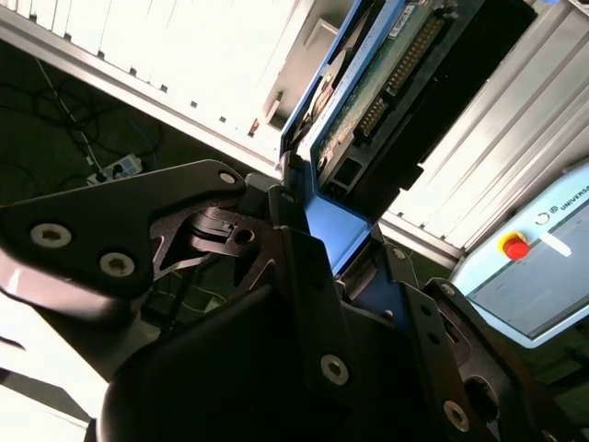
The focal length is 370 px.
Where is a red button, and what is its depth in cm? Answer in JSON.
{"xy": [516, 249], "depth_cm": 48.1}
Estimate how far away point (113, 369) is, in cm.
6.3
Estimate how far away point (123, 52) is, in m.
0.43
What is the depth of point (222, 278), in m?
1.62
